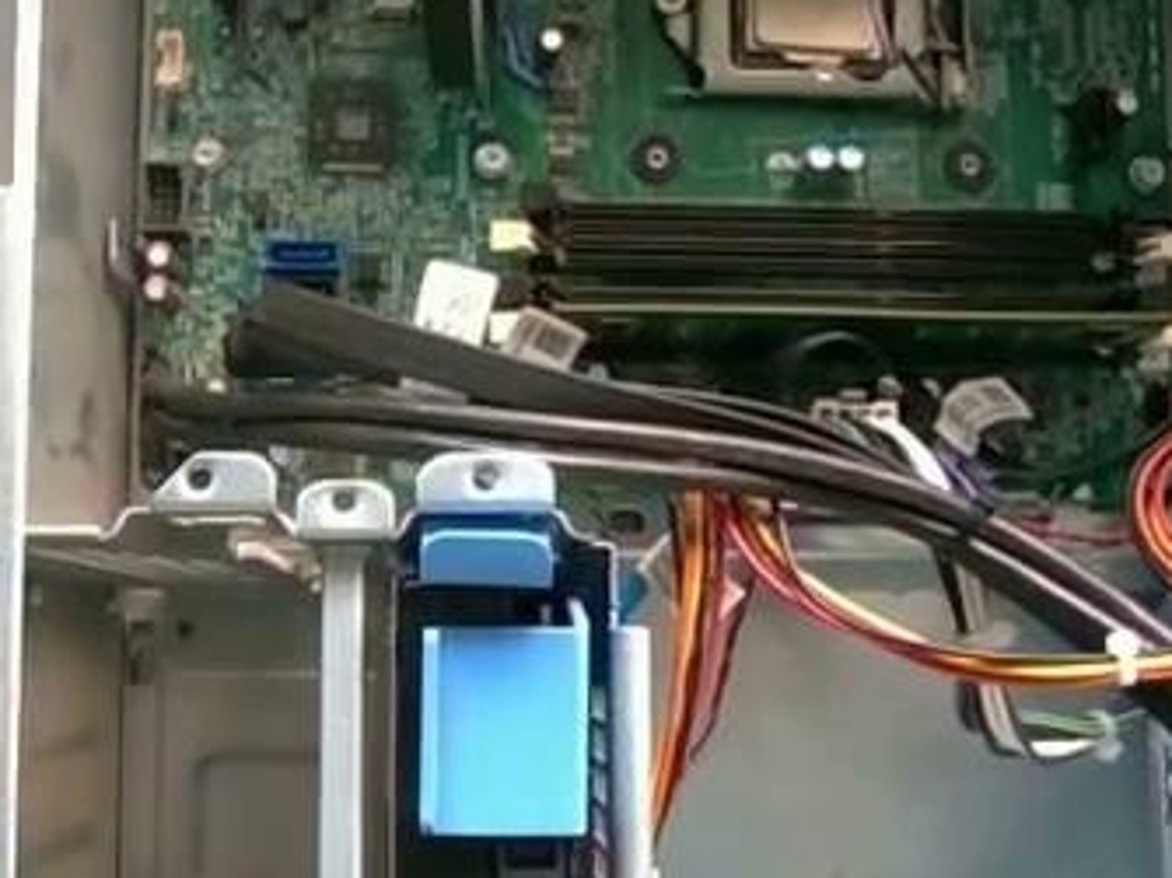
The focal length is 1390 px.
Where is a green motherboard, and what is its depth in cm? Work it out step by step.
Pixel: (809, 1)
Edges: (145, 68), (1166, 68)
Size in the image = 1166 - 145 = 1021 px
Real size ≈ 24.5 cm
Depth = focal length · real size / size in the image = 1390 · 24.5 / 1021 = 33.4 cm
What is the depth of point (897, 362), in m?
0.307
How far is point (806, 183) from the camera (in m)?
0.325
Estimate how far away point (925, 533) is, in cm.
26.1
